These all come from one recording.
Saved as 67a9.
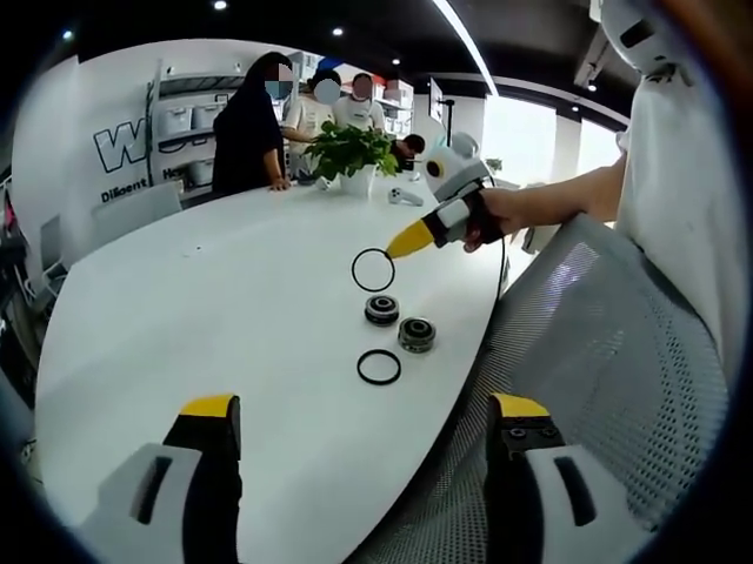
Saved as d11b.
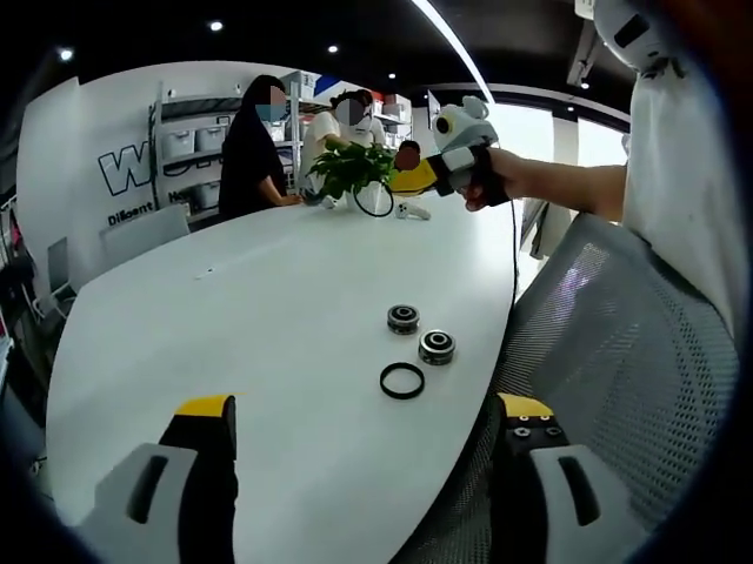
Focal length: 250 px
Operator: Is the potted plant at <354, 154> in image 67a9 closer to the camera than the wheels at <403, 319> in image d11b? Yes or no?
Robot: no
